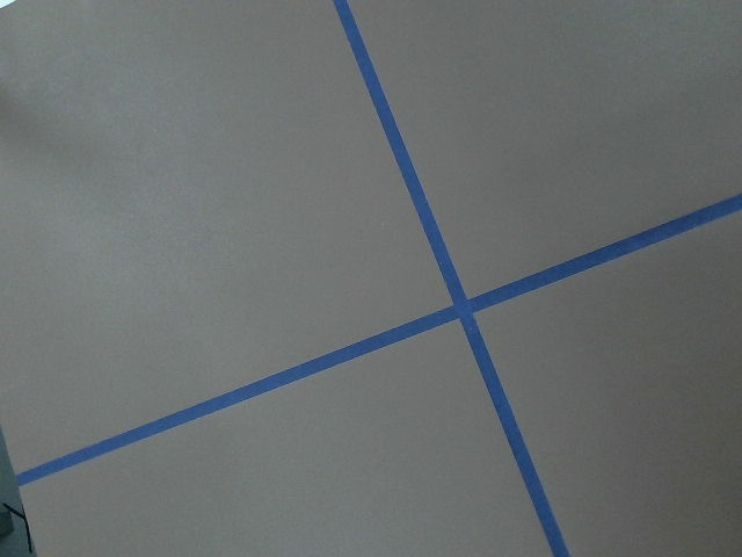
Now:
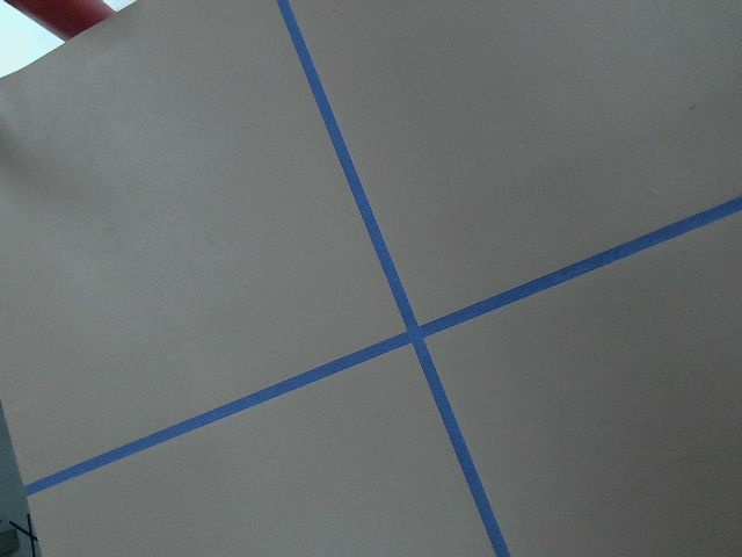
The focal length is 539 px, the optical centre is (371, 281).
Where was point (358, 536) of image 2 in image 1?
[396, 535]
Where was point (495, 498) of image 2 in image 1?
[554, 494]
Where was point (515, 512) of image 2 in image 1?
[577, 510]
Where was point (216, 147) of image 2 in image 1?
[232, 94]
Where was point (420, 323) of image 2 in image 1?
[469, 296]
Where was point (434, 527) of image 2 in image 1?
[483, 526]
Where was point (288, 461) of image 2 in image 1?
[315, 450]
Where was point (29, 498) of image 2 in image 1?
[21, 488]
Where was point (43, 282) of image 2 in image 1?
[34, 247]
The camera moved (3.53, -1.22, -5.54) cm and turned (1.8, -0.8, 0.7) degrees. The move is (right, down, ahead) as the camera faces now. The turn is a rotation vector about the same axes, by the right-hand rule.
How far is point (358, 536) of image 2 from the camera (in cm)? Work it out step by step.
Match in image 1: (396, 535)
Lens distortion: small
Corrected for the turn = (396, 535) rotated by (-1.8, 0.8, -0.7) degrees = (407, 556)
Parallax in x = 407 - 358 = 49 px
Pixels from centre = 407 - 371 = 36 px
Depth = (focal length * move right - pixels from centre * move ahead) / parallax = (539 * 3.53 - 36 * (-5.54)) / 49 = (1902.67 - (-199.44)) / 49 = 2102.11 / 49 = 42.9 cm
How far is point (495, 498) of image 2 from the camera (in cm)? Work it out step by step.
Match in image 1: (554, 494)
Lens distortion: small
Corrected for the turn = (554, 494) rotated by (-1.8, 0.8, -0.7) degrees = (568, 513)
Parallax in x = 568 - 495 = 73 px
Pixels from centre = 568 - 371 = 197 px
Depth = (focal length * move right - pixels from centre * move ahead) / parallax = (539 * 3.53 - 197 * (-5.54)) / 73 = (1902.67 - (-1091.38)) / 73 = 2994.05 / 73 = 41.0 cm
